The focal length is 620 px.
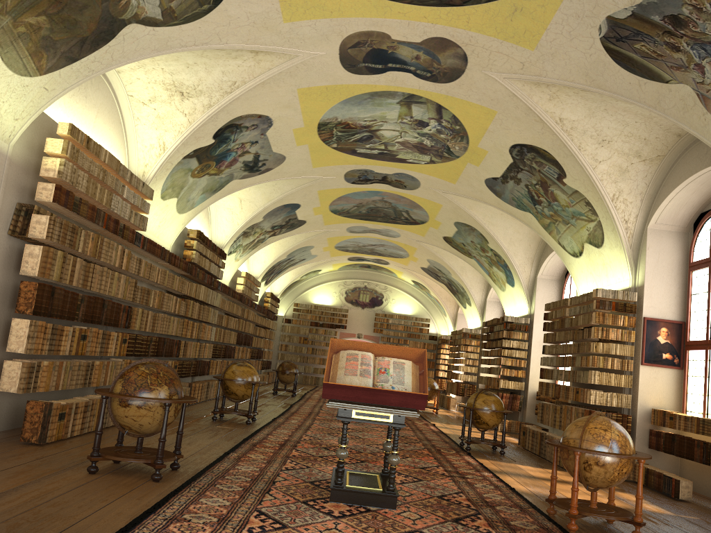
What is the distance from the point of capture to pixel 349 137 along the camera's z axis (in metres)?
16.0

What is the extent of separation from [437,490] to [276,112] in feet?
29.2

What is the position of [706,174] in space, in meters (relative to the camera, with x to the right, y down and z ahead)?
(6.50, -1.93, 11.39)

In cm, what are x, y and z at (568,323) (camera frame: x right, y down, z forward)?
(504, 105, 1457)

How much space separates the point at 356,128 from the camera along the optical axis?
15343 millimetres

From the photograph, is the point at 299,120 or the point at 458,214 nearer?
the point at 299,120

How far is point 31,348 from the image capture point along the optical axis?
352 inches

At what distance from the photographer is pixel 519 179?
15473 mm

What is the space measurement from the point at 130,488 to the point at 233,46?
742 cm

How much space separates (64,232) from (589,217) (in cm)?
1094

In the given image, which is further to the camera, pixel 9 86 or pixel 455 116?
pixel 455 116

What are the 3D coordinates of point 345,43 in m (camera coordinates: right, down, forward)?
(-0.18, -4.30, 11.24)

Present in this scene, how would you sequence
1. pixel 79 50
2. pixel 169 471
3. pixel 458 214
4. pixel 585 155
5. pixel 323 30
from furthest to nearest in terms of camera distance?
pixel 458 214 → pixel 585 155 → pixel 323 30 → pixel 79 50 → pixel 169 471

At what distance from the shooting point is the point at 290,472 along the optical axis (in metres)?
8.88

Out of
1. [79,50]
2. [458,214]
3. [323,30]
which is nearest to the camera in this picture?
[79,50]

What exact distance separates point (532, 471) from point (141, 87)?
424 inches

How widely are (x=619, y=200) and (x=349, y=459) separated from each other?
782cm

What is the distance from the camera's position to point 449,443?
48.5 feet

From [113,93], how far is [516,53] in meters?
7.71

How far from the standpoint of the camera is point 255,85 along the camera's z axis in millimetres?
12295

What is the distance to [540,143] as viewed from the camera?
13.2 metres

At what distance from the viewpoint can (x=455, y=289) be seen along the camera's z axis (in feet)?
102

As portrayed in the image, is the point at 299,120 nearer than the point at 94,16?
No
